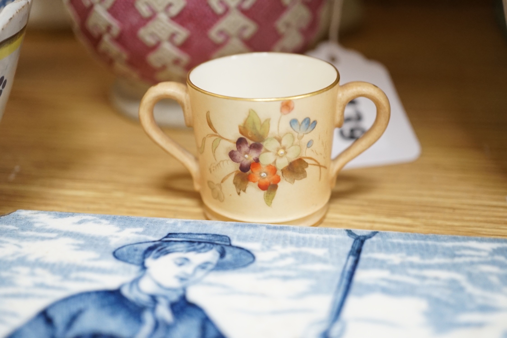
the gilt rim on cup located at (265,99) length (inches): 1.5
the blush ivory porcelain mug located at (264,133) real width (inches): 2.4
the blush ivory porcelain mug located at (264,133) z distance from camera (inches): 7.2
